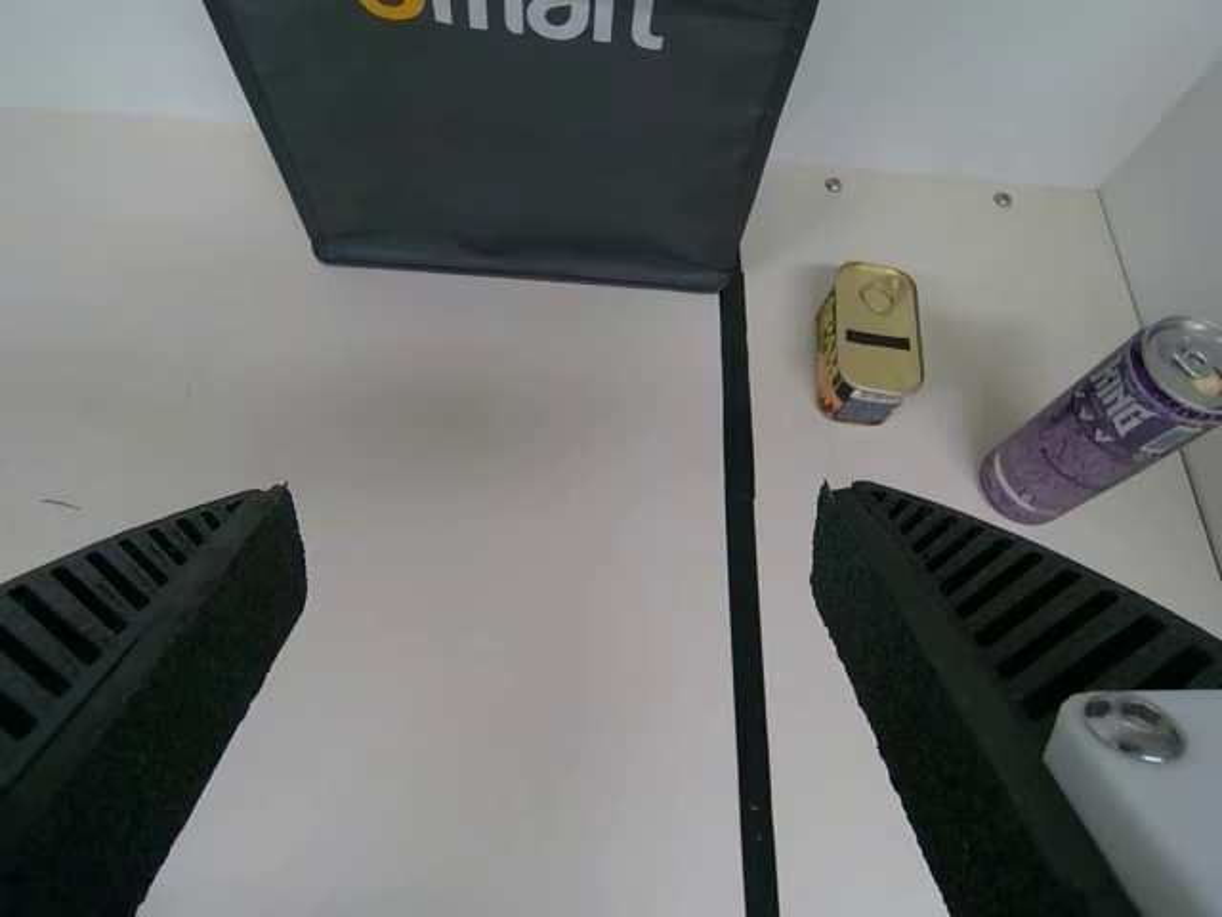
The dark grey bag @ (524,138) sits 43.3 centimetres from the camera.
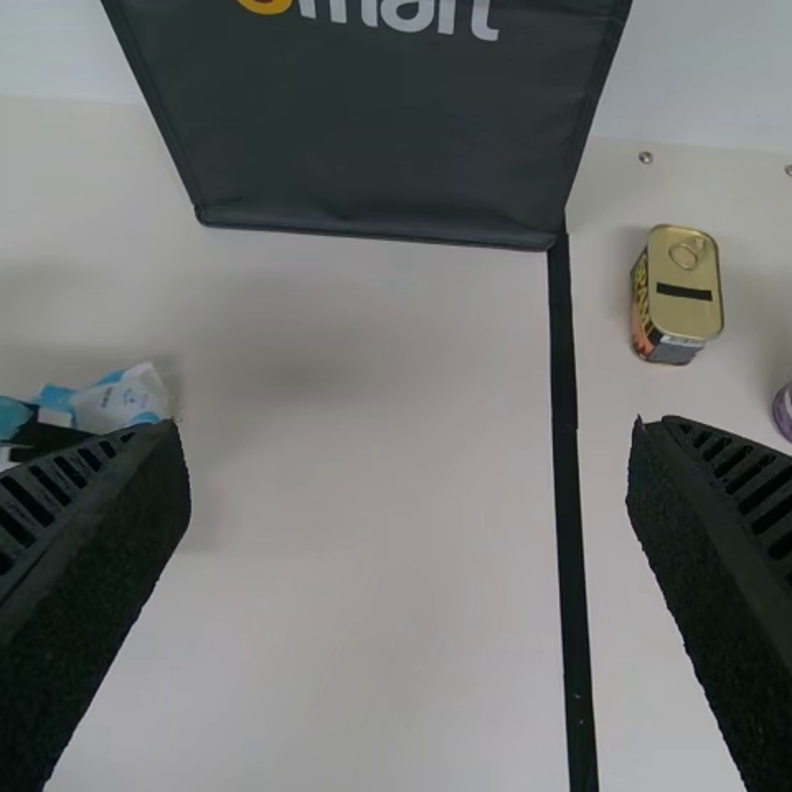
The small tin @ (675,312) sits 47.3 centimetres from the camera.
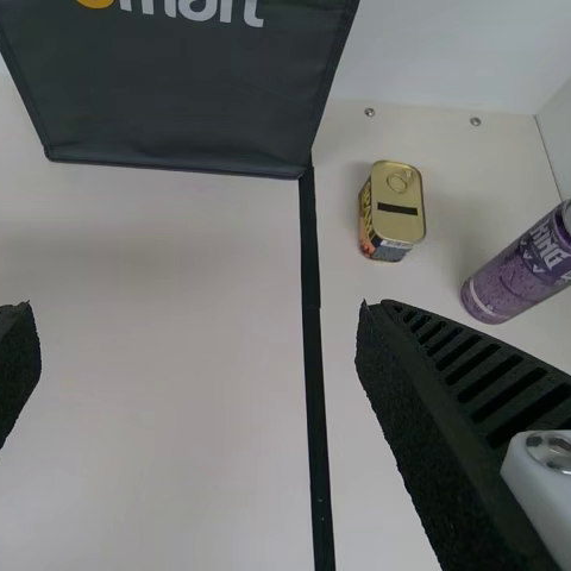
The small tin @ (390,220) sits 47.4 centimetres from the camera.
